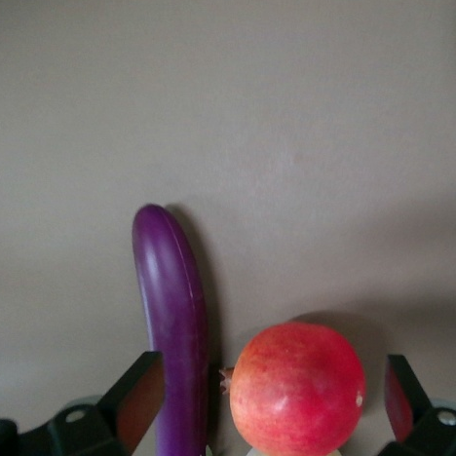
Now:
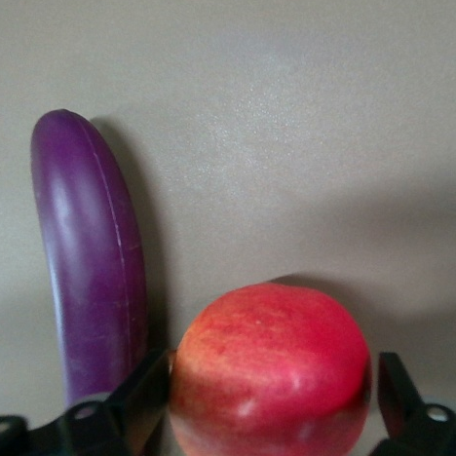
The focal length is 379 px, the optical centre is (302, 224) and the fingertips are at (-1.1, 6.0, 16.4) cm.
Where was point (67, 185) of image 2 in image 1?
[156, 257]
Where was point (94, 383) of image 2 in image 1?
[176, 391]
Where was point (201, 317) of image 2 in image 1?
[249, 346]
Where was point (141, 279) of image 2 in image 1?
[205, 319]
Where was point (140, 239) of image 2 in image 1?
[203, 291]
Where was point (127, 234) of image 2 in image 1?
[195, 288]
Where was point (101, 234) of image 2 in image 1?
[179, 289]
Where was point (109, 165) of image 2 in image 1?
[182, 240]
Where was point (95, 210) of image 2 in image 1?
[174, 273]
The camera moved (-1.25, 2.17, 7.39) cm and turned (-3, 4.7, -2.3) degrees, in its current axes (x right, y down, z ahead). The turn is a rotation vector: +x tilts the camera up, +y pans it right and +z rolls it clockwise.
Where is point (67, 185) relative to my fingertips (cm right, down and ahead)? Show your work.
Match in image 1: (156, 257)
Lens distortion: small
With the camera's turn undone = (156, 257) rotated by (3, -4.7, 2.3) degrees = (119, 231)
Disparity in x = 119 - 67 = 52 px
Pixels from centre = 119 - 302 = -183 px
Depth = (focal length * move right - pixels from centre * move ahead) / disparity = (379 * (-1.25) - (-183) * 7.39) / 52 = (-473.75 - (-1352.37)) / 52 = 878.62 / 52 = 16.9 cm
Right of the camera ≈ -10.7 cm
Down from the camera ≈ -1.8 cm
Offset = (right, down, depth) - fingertips = (-10.7, -1.8, 16.9) - (-1.1, 6.0, 16.4) = (-9.6, -7.8, 0.5) cm
Between the fingers? no
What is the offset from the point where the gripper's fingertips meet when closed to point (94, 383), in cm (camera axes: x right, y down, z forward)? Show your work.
Match in image 1: (176, 391)
Lens distortion: small
With the camera's turn undone = (176, 391) rotated by (3, -4.7, 2.3) degrees = (137, 367)
Disparity in x = 137 - 94 = 43 px
Pixels from centre = 137 - 302 = -165 px
Depth = (focal length * move right - pixels from centre * move ahead) / disparity = (379 * (-1.25) - (-165) * 7.39) / 43 = (-473.75 - (-1219.35)) / 43 = 745.6 / 43 = 17.3 cm
Right of the camera ≈ -9.7 cm
Down from the camera ≈ 7.4 cm
Offset = (right, down, depth) - fingertips = (-9.7, 7.4, 17.3) - (-1.1, 6.0, 16.4) = (-8.6, 1.4, 0.9) cm
Between the fingers? no
